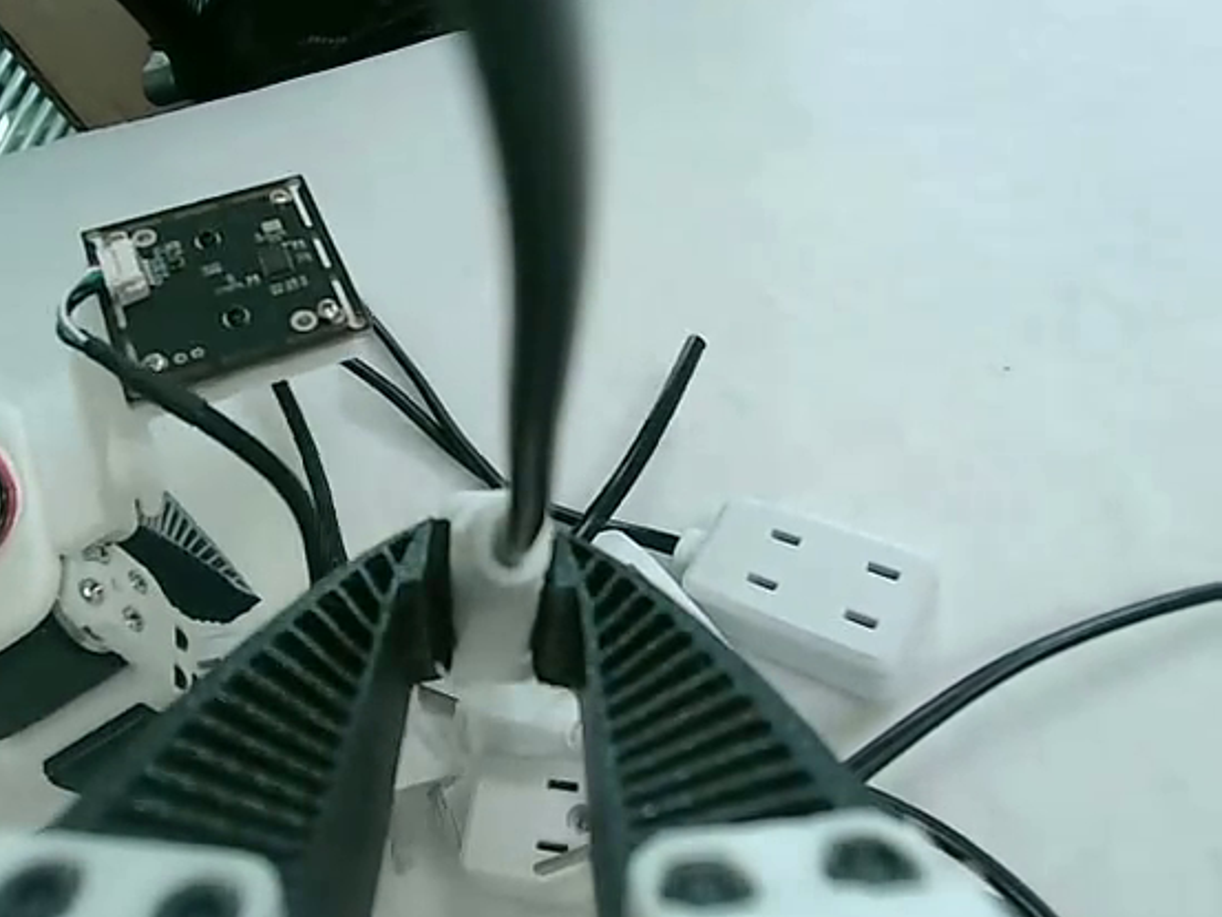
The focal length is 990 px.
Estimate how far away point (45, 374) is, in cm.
36.2
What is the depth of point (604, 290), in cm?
30.4
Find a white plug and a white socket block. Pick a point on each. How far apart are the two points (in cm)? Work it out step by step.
White plug: pixel (498, 622), depth: about 12.8 cm
White socket block: pixel (814, 586), depth: about 21.1 cm
Offset in the image plane: about 6.4 cm
Depth offset = 21.1 - 12.8 = 8.3 cm
Straight-line distance = sqrt(offset in the image plane^2 + depth offset^2) = sqrt(6.4^2 + 8.3^2) = 10.5 cm
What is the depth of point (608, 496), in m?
0.26
